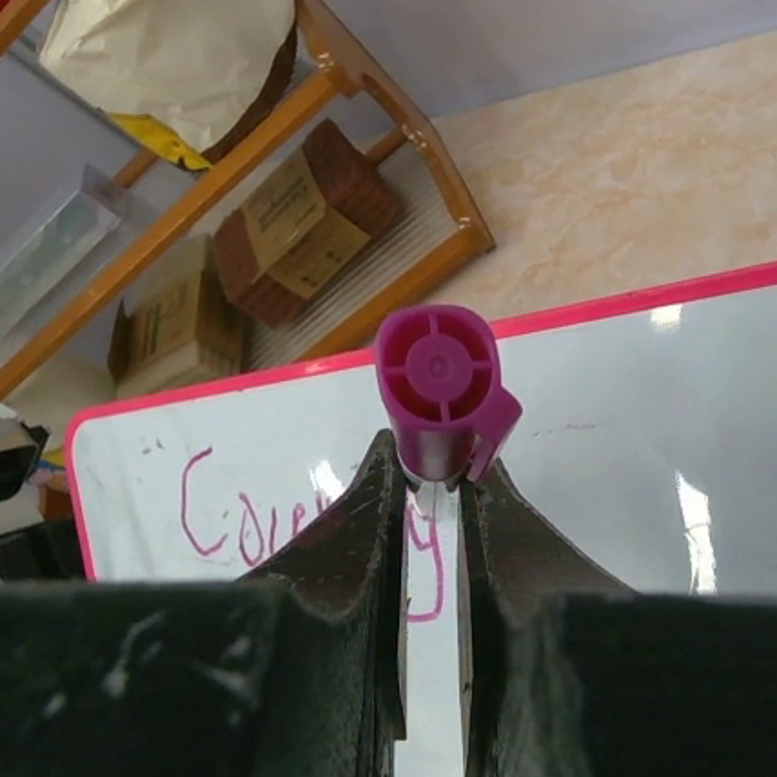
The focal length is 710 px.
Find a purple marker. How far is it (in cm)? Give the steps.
Location: (452, 414)
Edges: (387, 410), (500, 375)
Size in pixels = sqrt((500 - 387)^2 + (410 - 375)^2) = 118 px
Actual size ≈ 1.4 cm
Distance from the camera = focal length * actual size / size in pixels = 710 * 1.4 / 118 = 8.4 cm
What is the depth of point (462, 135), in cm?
59.6
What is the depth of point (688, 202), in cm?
43.2
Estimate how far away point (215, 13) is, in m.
0.413
